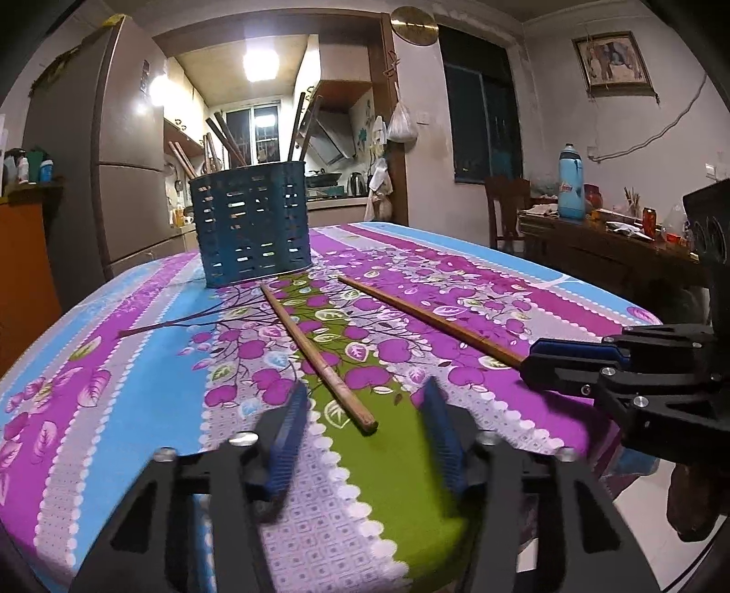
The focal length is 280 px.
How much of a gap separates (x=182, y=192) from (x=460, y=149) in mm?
2999

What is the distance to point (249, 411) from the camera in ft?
0.407

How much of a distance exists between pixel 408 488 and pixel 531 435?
58 mm

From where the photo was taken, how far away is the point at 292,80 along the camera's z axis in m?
2.342

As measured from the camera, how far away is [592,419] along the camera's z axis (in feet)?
0.309

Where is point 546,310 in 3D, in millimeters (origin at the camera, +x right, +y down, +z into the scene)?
(156, 0, 204)

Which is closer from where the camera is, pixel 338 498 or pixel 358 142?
pixel 338 498

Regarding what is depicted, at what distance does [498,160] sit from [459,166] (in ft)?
1.558

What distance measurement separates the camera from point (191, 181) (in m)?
0.268

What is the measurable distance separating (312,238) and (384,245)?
0.201 metres

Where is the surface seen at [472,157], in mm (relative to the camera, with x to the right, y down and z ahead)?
(768, -1081, 1662)

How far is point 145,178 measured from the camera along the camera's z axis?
2.665ft

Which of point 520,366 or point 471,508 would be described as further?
point 520,366

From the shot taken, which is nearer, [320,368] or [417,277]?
[320,368]

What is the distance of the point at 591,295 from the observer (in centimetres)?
22.7

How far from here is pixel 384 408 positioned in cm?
12.5

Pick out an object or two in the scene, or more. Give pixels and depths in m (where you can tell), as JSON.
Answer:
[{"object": "cluttered side table", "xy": [607, 237]}, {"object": "blue slotted utensil holder", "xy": [253, 228], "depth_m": 0.306}]

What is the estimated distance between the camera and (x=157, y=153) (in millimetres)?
890
